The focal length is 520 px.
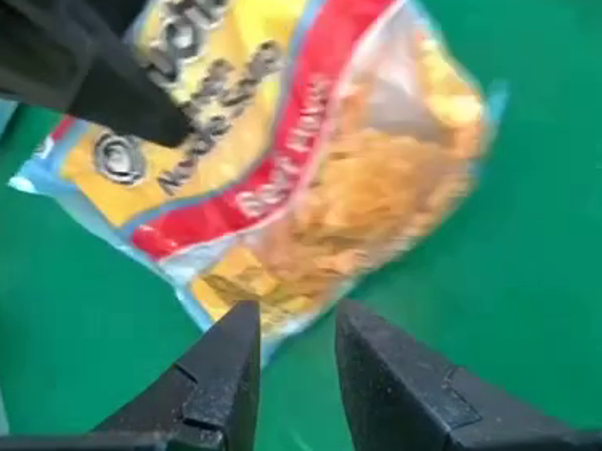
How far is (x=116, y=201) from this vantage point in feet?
0.601

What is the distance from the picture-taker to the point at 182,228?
0.182 meters

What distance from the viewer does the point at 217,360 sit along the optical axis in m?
0.075

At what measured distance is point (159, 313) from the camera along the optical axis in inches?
9.33

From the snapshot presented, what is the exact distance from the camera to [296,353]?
0.206m

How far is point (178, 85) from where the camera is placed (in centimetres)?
16.1

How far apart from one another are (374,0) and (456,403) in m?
0.114

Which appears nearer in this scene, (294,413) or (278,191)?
(278,191)

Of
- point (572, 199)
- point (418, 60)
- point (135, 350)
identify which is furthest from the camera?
point (135, 350)

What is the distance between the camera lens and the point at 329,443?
193 mm

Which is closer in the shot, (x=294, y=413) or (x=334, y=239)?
(x=334, y=239)

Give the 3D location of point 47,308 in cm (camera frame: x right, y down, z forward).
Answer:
(-13.6, 4.5, 26.8)

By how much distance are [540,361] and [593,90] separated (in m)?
0.092

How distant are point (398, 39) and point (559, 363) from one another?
0.367 ft

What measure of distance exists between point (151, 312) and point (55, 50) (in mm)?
129

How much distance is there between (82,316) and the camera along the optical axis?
256 mm

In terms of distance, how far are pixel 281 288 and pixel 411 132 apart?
69 millimetres

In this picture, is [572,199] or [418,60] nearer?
[418,60]

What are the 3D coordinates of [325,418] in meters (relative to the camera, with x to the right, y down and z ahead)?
(0.009, 0.073, 0.196)

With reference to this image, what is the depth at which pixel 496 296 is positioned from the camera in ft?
0.595

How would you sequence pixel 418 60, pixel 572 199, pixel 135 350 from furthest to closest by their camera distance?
pixel 135 350 > pixel 572 199 > pixel 418 60

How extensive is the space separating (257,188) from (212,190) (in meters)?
0.016

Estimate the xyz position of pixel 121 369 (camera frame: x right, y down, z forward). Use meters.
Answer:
(-0.086, 0.069, 0.240)
